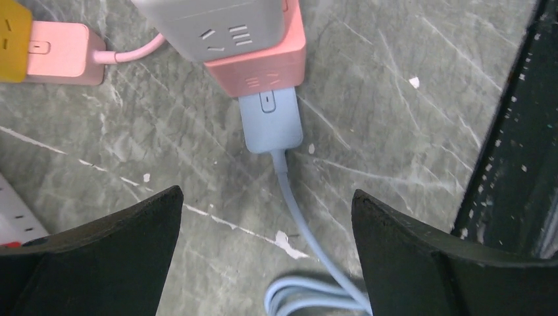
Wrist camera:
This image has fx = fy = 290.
With columns numbered from the right edge, is the column shift that would bring the plug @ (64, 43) to the centre negative or positive?

Negative

If the gripper's lateral error is its position minus the plug's, with leftward positive in the camera view, is that error negative or positive?

Negative

